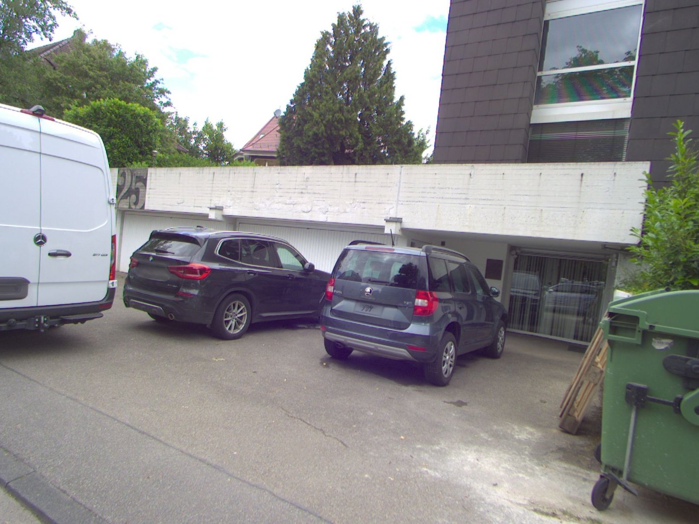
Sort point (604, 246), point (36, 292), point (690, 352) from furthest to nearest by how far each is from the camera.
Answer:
point (604, 246) > point (36, 292) > point (690, 352)

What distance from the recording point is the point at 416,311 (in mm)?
5102

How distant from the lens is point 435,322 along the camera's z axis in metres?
5.09

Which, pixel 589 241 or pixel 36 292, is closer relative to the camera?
pixel 36 292

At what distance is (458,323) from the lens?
5.55m

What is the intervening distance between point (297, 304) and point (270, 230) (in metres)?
4.51

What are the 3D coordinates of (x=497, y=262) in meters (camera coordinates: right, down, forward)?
(3.57, 0.01, 10.54)

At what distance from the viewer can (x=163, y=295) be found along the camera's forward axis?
6026 millimetres

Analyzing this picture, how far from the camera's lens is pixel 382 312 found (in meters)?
5.16

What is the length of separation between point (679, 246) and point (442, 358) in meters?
2.50

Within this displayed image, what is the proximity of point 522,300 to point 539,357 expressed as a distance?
3094mm

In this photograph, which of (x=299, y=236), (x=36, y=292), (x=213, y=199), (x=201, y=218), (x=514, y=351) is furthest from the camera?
(x=201, y=218)

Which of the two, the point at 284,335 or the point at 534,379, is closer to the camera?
the point at 534,379

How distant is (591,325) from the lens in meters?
10.2

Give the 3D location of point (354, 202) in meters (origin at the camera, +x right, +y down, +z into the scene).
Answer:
(0.10, -1.30, 9.94)

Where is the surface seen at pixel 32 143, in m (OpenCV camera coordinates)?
(-3.40, -1.23, 4.52)

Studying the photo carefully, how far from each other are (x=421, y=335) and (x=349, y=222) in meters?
5.38

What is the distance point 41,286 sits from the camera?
15.2 ft

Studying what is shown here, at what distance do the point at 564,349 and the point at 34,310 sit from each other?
29.8 feet

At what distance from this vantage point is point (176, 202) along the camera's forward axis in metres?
12.9

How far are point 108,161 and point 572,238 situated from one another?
24.4 feet

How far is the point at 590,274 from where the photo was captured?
403 inches

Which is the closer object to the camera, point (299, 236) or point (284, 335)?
point (284, 335)
